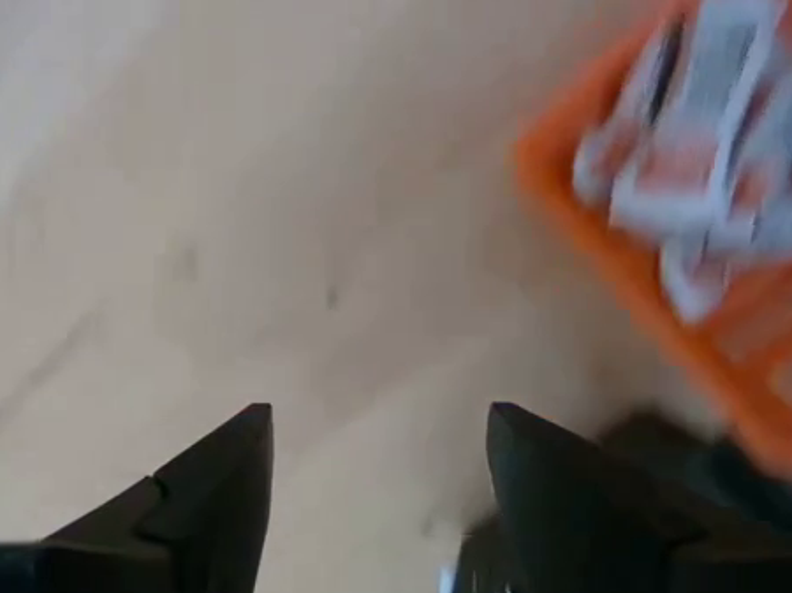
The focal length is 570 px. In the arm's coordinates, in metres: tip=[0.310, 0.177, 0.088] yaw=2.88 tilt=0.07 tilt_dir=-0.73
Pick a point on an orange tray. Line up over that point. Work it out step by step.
Orange tray: pixel (784, 354)
Spot straight below the gripper: (371, 294)
Gap right in the picture ≈ 0.119 m
Gap up in the picture ≈ -0.007 m
Picture right, in the arm's axes = (cos(yaw), sin(yaw)) = (cos(2.88), sin(2.88)) = (-0.966, 0.259)
Picture up, in the arm's axes = (-sin(yaw), cos(yaw)) = (-0.259, -0.966)
Move = gap right * picture right + gap up * picture up = 0.119 * (-0.966, 0.259) + (-0.007) * (-0.259, -0.966) = (-0.113, 0.038) m
Goal = tip + move = (0.310, 0.177) + (-0.113, 0.038) = (0.197, 0.215) m
Distance to move = sqrt((-0.113)^2 + 0.038^2) = 0.119 m
Lined up already (within 0.02 m)? 0.119 >= 0.02, so no
